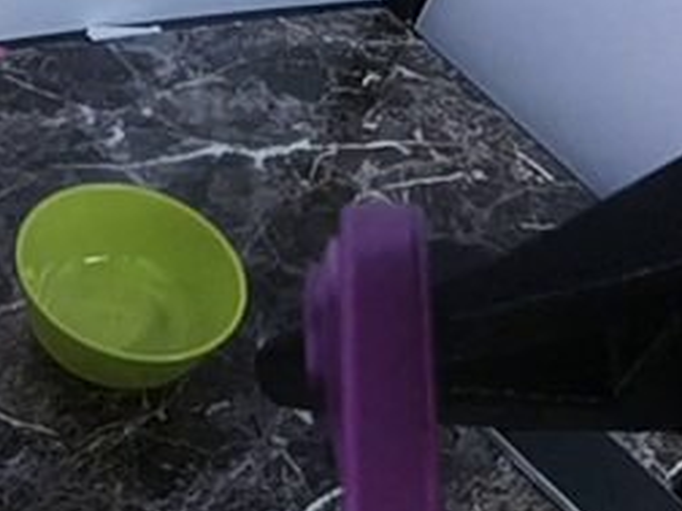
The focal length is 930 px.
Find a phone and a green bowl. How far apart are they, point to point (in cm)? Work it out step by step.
Phone: at (618, 504), depth ~ 50.6 cm
Green bowl: at (131, 282), depth ~ 47.1 cm
Offset across the image ~ 29.7 cm
Depth offset = 50.6 - 47.1 = 3.5 cm
Distance = sqrt(offset across the image**2 + depth offset**2) = sqrt(29.7**2 + 3.5**2) = 29.9 cm
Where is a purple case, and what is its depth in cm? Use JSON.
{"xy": [366, 304], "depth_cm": 7.7}
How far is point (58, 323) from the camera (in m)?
0.386
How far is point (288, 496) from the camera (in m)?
0.433
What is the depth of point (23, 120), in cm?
54.5
